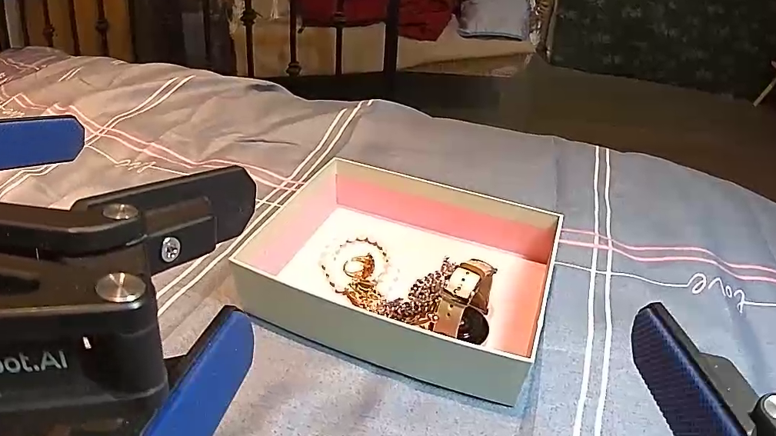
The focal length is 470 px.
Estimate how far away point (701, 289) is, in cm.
35.1
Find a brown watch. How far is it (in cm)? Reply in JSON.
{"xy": [468, 287], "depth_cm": 27.8}
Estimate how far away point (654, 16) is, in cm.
231.1
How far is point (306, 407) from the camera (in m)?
0.24
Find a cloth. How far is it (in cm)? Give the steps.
Pixel: (498, 14)
Edge pixels: (460, 8), (529, 11)
Size in the image = √((529 − 460)² + (11 − 8)²) = 69 px
Physical size ≈ 24.8 cm
Depth = focal length × physical size / size in the image = 470 × 24.8 / 69 = 168.9 cm
